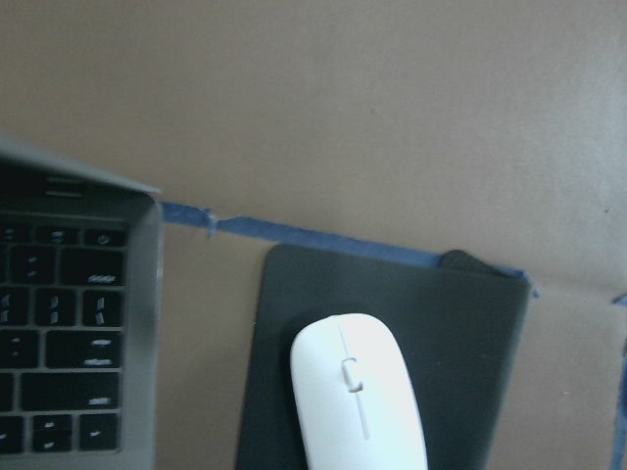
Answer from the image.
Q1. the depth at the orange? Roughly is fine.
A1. can't see any orange

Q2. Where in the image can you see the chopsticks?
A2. not in this picture

Q3. What's the camera's distance to point (x=164, y=298)? Roughly is fine.
A3. 22 cm

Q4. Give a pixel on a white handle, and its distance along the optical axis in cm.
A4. no white handle visible

Q5. Give the depth of the mouse relative to the camera. Roughly is fine.
A5. 22 cm

Q6. Where in the image do you see the mat, and how far from the camera (in cm)?
A6. (x=470, y=334), 25 cm

Q7. What's the camera depth reading for point (x=327, y=25)? Roughly is fine.
A7. 24 cm

